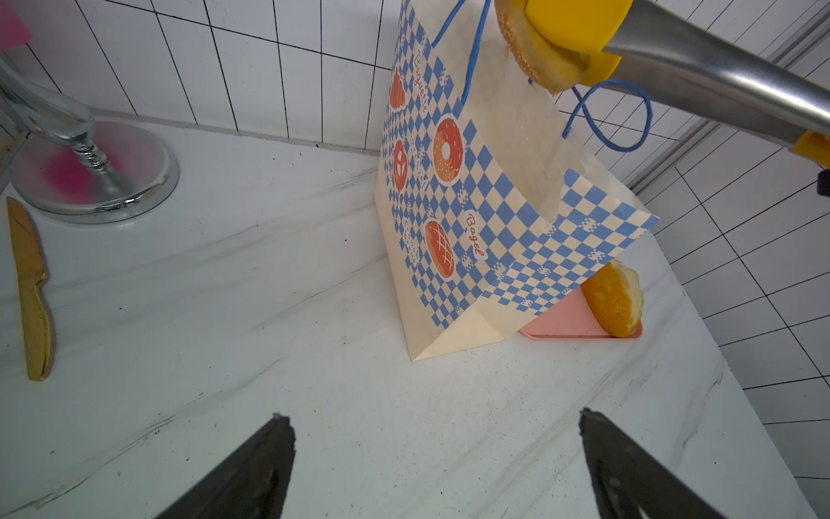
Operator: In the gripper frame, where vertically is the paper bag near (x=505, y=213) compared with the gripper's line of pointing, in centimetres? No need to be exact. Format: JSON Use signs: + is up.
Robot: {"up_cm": 3}
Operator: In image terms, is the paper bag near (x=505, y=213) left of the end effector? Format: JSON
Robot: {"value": false}
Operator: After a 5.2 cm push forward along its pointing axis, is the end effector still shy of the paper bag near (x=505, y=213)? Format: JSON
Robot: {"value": true}
